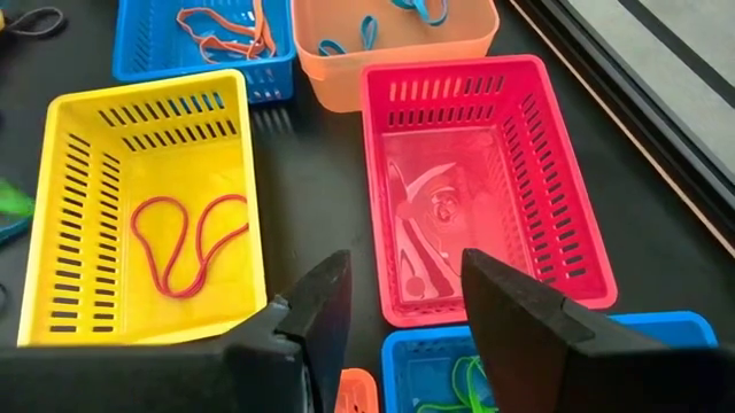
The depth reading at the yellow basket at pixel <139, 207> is 10 inches.
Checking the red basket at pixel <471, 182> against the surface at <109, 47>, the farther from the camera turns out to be the surface at <109, 47>.
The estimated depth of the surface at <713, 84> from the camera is 50 inches.
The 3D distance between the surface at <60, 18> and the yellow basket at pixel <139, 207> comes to 8 inches.
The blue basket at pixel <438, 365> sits 9 inches from the camera.
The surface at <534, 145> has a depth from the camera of 9 inches.
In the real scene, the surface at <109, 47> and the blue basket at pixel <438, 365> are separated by 14 inches, point to point.
